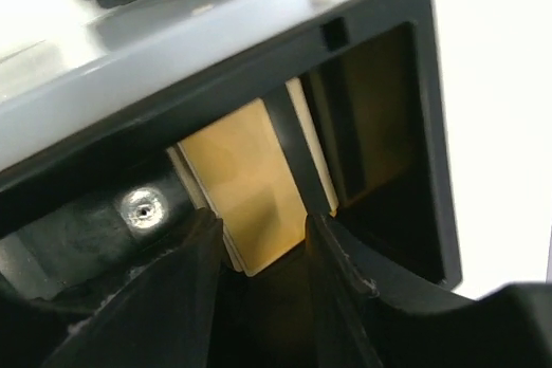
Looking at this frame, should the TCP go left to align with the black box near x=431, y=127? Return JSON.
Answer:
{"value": false}
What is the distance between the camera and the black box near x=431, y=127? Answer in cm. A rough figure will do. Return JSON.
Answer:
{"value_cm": 12}
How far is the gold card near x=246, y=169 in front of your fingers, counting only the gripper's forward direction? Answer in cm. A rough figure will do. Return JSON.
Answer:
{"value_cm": 3}
